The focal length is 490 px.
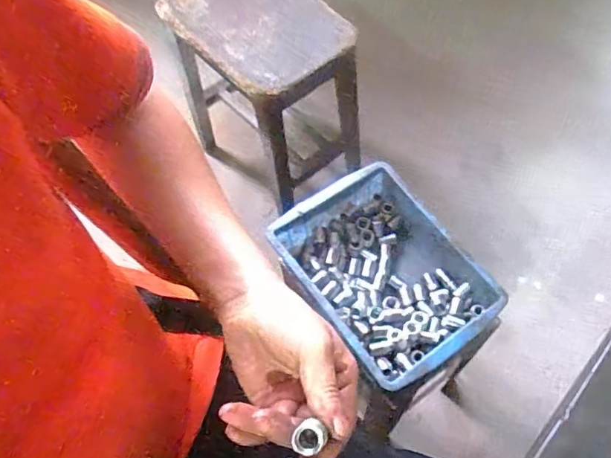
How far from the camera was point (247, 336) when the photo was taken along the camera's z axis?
32.8 centimetres

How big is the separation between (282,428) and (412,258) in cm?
39.2

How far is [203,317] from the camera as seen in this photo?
1.558 feet

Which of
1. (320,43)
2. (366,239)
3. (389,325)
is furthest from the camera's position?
(320,43)

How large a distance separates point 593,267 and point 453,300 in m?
0.619

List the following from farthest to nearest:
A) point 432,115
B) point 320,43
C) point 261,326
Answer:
point 432,115
point 320,43
point 261,326

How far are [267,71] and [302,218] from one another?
0.960 feet

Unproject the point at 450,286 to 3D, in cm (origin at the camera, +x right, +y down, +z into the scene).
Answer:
(18.5, 7.3, 60.1)

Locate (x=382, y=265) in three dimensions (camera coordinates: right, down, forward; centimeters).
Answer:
(9.9, 4.7, 61.6)

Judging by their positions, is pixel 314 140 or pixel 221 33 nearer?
pixel 221 33

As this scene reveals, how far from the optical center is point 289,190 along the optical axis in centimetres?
94.9

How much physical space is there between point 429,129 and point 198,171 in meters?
1.023

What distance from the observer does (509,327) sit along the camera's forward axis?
95.5 cm

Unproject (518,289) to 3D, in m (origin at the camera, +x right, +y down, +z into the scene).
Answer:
(0.464, 0.131, 1.009)

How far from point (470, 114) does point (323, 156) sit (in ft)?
1.376

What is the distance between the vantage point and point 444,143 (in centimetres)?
126.0

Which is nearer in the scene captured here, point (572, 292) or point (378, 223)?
point (378, 223)

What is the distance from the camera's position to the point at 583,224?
1.052 m

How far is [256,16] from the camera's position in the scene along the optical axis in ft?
2.899

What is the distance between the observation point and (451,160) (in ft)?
4.060

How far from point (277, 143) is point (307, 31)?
0.185 m

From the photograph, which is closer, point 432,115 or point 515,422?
point 515,422

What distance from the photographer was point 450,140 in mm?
1250
